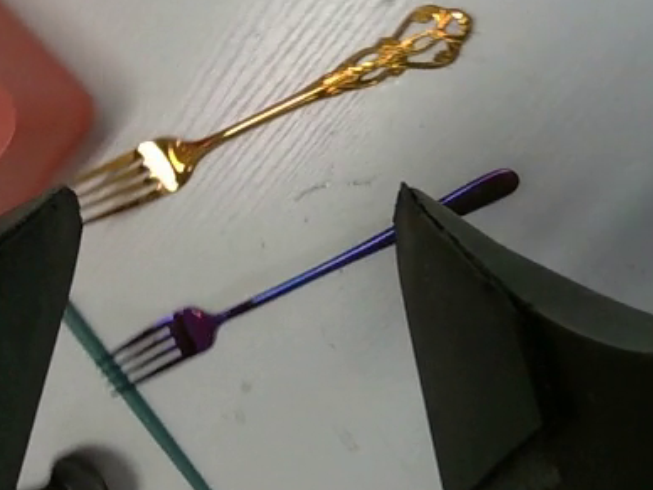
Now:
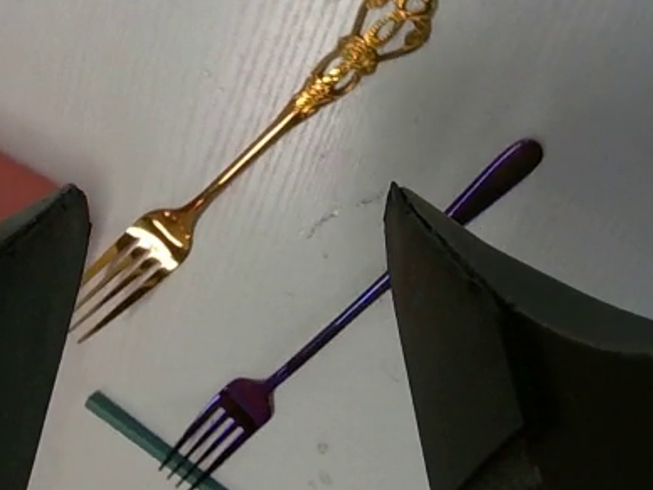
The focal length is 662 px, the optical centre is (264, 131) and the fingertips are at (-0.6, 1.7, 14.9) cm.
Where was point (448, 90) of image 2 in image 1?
[457, 109]
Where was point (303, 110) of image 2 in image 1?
[329, 89]
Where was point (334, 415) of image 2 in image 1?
[265, 361]
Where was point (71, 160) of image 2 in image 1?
[107, 68]
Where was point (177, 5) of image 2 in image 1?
out of view
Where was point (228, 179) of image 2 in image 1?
[242, 129]
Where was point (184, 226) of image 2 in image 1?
[190, 158]
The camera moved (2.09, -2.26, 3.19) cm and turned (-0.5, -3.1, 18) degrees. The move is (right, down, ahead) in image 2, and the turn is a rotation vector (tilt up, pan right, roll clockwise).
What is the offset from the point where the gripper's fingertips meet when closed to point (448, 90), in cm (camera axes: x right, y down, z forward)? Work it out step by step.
In image 1: (457, 109)
Lens distortion: small
With the camera's turn undone = (457, 109) rotated by (0.5, 3.1, -18) degrees = (479, 38)
Disparity in y = 38 - 90 = -52 px
Pixels from centre = 38 - 131 = -93 px
Depth = (focal length * move down - pixels from centre * move ahead) / disparity = (662 * (-2.26) - (-93) * 3.19) / (-52) = (-1496.12 - (-296.67)) / (-52) = -1199.45 / (-52) = 23.1 cm
Right of the camera = (x - centre x) * depth / focal length = (448 - 264) * 23.1 / 662 = 6.4 cm
Down from the camera = (y - centre y) * depth / focal length = (90 - 131) * 23.1 / 662 = -1.4 cm
From the fingertips = (right, down, depth) - fingertips = (6.4, -1.4, 23.1) - (-0.6, 1.7, 14.9) = (7.0, -3.1, 8.2) cm
If I closed now, would that point be between the fingertips? no
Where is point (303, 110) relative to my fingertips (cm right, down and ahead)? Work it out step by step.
In image 1: (329, 89)
Lens distortion: small
With the camera's turn undone = (329, 89) rotated by (0.5, 3.1, -18) degrees = (348, 59)
Disparity in y = 59 - 110 = -51 px
Pixels from centre = 59 - 131 = -72 px
Depth = (focal length * move down - pixels from centre * move ahead) / disparity = (662 * (-2.26) - (-72) * 3.19) / (-51) = (-1496.12 - (-229.68)) / (-51) = -1266.44 / (-51) = 24.8 cm
Right of the camera = (x - centre x) * depth / focal length = (303 - 264) * 24.8 / 662 = 1.5 cm
Down from the camera = (y - centre y) * depth / focal length = (110 - 131) * 24.8 / 662 = -0.8 cm
From the fingertips = (right, down, depth) - fingertips = (1.5, -0.8, 24.8) - (-0.6, 1.7, 14.9) = (2.1, -2.5, 9.9) cm
If I closed now, would that point be between the fingertips? no
